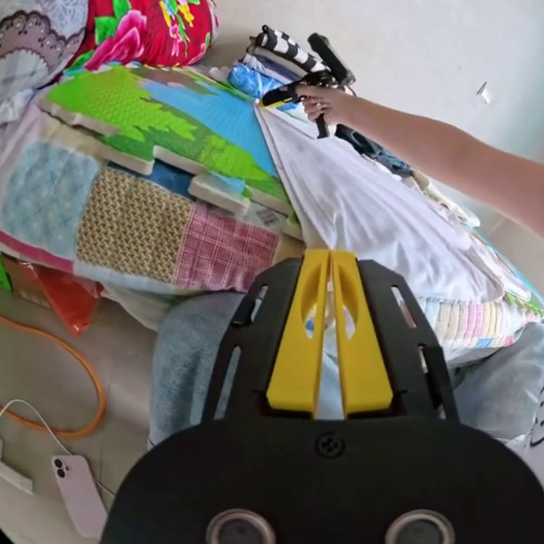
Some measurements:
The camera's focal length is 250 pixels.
The camera is separated from the point at (174,126) by 25cm.
From the camera's viewpoint, the closer of the point at (455,77) and the point at (473,380) is the point at (473,380).
The distance between the lens and the point at (236,441) is 5cm.
